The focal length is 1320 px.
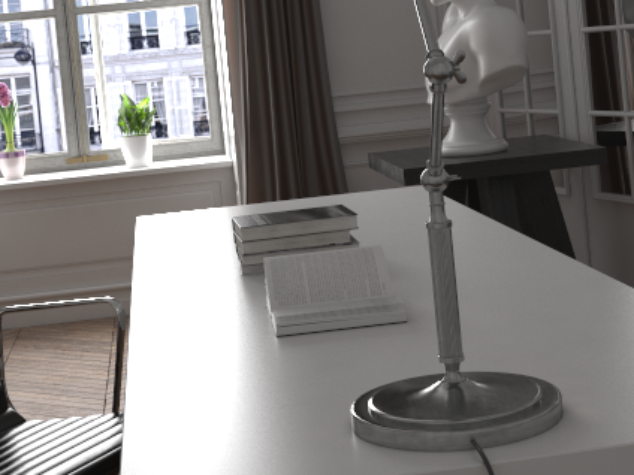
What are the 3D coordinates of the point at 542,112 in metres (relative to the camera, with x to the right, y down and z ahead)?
(0.95, -0.53, 5.57)

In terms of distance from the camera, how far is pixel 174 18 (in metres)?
9.39

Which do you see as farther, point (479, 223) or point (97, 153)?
point (97, 153)

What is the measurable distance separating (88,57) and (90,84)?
19 cm

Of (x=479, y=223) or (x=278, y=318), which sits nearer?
(x=278, y=318)

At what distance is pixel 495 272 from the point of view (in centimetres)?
266

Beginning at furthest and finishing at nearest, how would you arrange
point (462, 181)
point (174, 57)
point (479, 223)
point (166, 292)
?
1. point (174, 57)
2. point (462, 181)
3. point (479, 223)
4. point (166, 292)

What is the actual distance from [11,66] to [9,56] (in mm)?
75

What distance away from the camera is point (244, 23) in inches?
229

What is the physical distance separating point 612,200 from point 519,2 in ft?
3.25

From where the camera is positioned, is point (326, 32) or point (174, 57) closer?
point (326, 32)

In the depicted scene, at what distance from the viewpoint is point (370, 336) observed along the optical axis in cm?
222

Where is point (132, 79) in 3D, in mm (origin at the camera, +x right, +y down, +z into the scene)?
(-1328, -1132, 9434)

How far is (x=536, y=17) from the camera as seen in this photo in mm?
5514

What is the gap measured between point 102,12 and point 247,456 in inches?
203

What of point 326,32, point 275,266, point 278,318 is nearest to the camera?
point 278,318

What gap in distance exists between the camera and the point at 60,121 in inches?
370

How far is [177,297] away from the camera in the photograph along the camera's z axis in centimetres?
271

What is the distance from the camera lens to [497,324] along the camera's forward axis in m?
2.21

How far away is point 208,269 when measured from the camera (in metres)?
3.01

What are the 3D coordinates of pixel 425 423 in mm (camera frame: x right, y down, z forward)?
(130, 221, 1629)

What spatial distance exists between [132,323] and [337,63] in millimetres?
3702

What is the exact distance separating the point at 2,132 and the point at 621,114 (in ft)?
17.9
